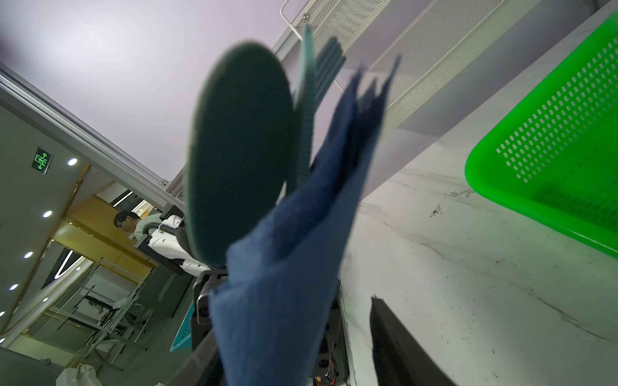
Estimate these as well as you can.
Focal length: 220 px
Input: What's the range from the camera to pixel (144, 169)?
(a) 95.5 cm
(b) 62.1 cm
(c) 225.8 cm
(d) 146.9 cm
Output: (b) 62.1 cm
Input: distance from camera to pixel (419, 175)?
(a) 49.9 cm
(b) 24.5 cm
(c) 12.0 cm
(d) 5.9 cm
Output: (a) 49.9 cm
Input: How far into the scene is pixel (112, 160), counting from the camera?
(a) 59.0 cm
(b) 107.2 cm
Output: (a) 59.0 cm
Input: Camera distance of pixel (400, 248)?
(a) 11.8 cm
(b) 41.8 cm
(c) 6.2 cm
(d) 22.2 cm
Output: (b) 41.8 cm
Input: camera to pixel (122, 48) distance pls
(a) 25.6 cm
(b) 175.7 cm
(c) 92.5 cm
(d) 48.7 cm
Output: (d) 48.7 cm
